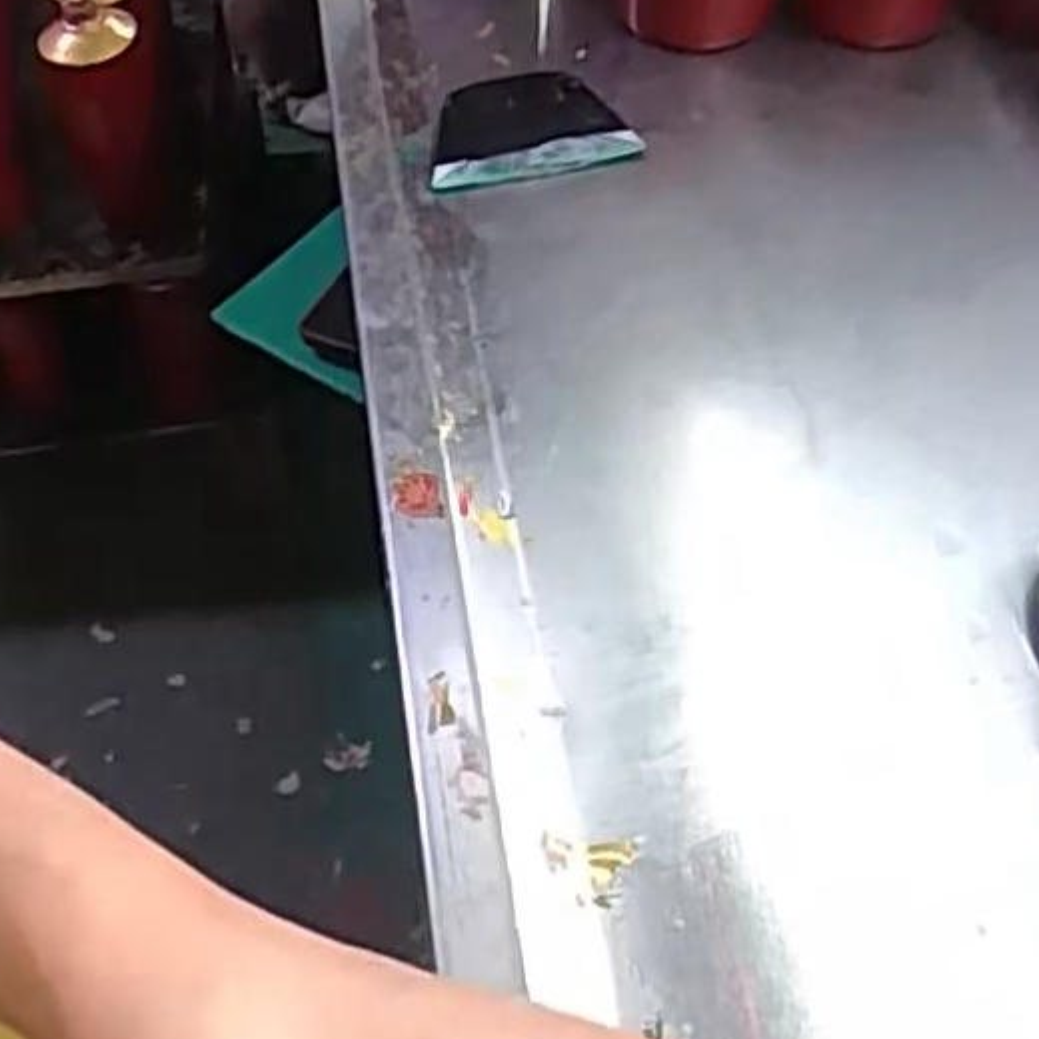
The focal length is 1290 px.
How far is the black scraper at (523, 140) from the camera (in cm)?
57.5
